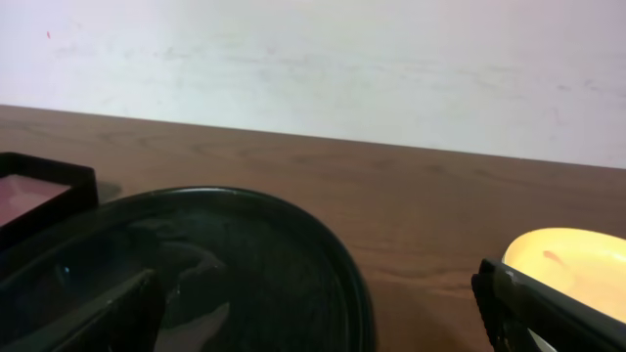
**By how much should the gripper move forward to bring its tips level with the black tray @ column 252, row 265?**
~18.0 cm

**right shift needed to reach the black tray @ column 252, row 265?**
no

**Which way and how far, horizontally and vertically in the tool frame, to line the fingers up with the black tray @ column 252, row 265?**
5.9 cm to the left / 14.4 cm down

